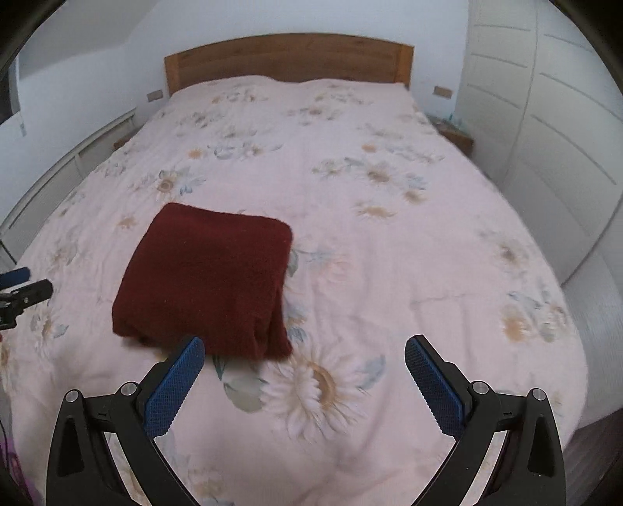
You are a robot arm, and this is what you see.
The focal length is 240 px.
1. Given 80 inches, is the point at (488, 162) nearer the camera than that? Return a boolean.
True
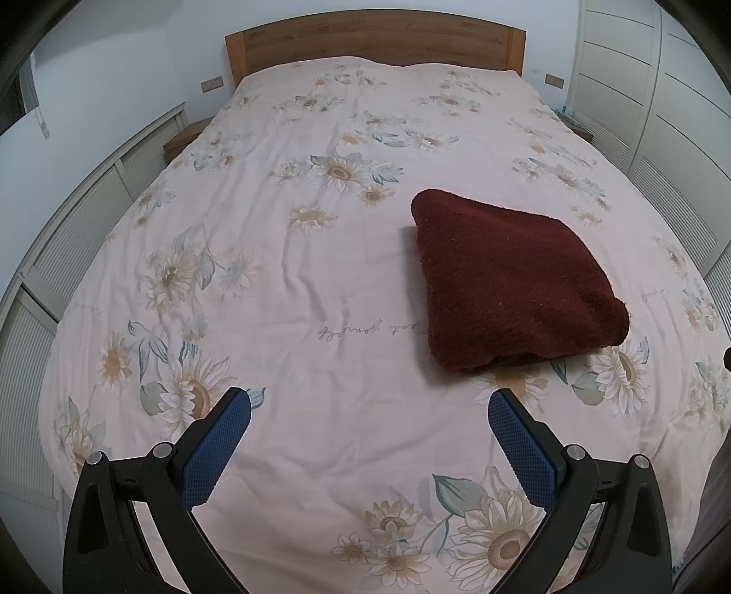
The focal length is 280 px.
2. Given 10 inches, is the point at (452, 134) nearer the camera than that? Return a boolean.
False
